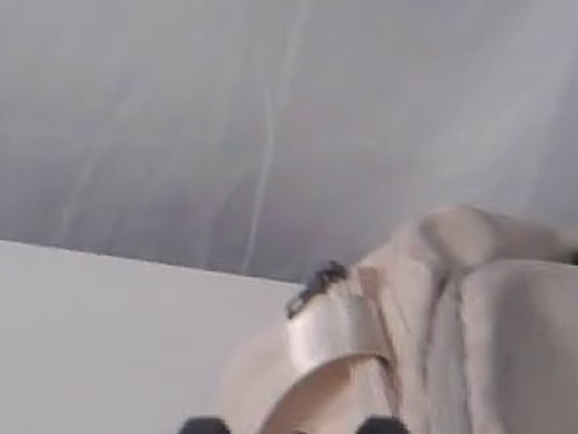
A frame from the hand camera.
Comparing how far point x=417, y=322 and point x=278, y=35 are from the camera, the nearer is point x=417, y=322.
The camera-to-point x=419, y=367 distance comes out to 0.354m.
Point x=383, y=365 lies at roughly 0.364m from the camera.
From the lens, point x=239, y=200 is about 0.765m away.
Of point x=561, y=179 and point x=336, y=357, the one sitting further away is point x=561, y=179.
